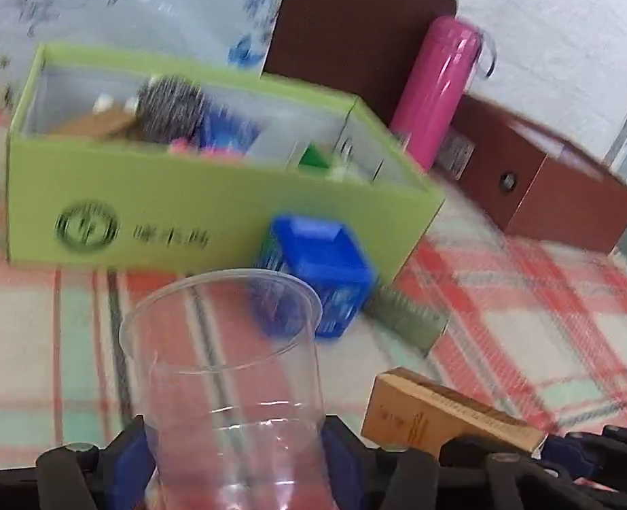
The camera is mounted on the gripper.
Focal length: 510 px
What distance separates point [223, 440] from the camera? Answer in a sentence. In this image, the depth of point [223, 440] is roughly 12.3 cm.
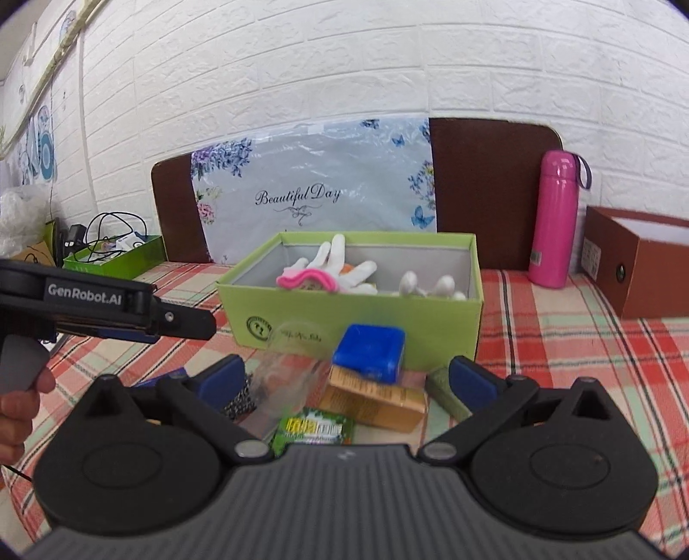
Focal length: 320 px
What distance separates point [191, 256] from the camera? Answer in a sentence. In this image, the depth of point [191, 256] is roughly 70.7 cm.
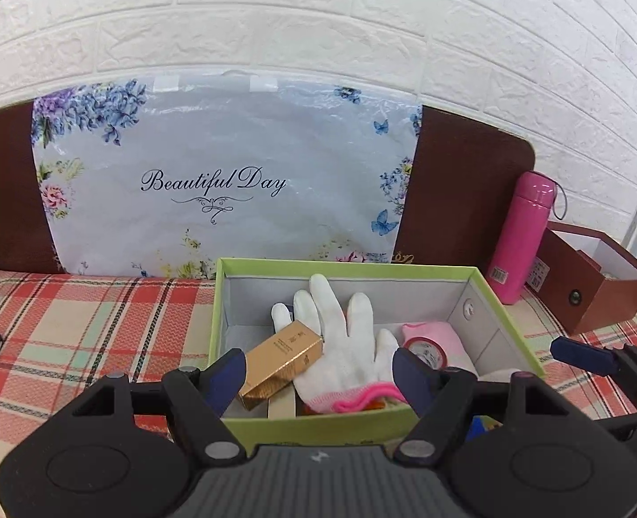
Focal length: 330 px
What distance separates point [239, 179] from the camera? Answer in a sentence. In this image, the depth of point [239, 179] is roughly 36.7 cm.
